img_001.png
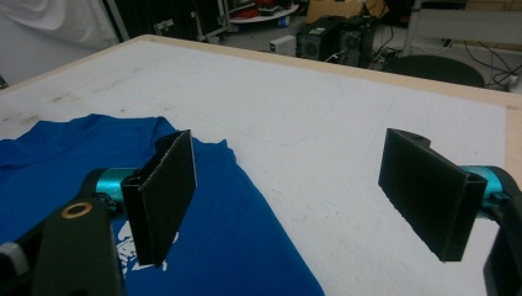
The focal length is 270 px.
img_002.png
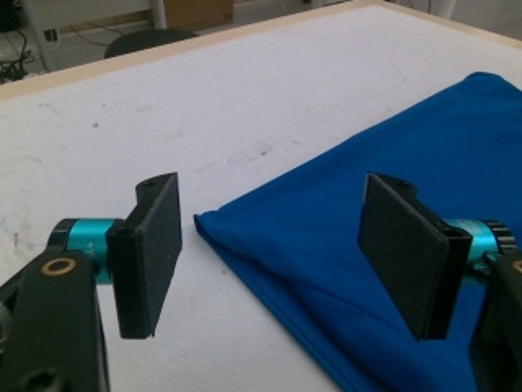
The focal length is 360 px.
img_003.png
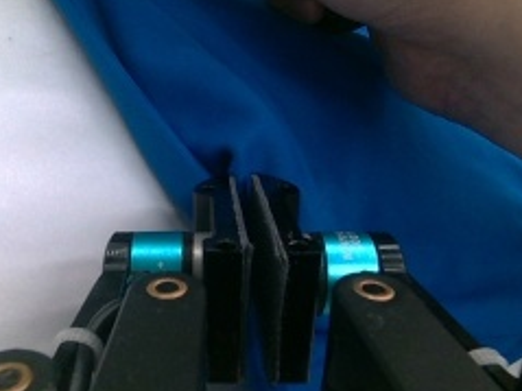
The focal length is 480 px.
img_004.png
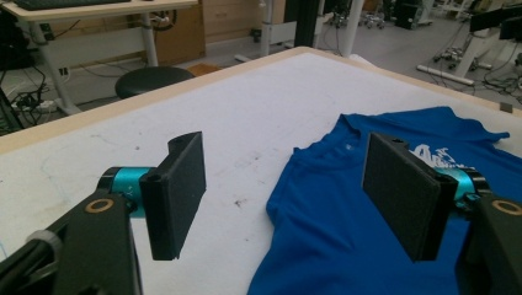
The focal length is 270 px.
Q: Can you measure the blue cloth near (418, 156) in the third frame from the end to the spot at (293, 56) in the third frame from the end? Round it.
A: ~21 cm
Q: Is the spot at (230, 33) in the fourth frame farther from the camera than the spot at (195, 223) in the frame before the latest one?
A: yes
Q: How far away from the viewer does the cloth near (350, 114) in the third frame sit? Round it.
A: ~16 cm
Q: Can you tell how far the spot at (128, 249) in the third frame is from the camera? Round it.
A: ~8 cm
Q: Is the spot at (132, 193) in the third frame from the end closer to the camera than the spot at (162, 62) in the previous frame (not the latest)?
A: no
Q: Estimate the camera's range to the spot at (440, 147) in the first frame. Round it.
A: ~30 cm
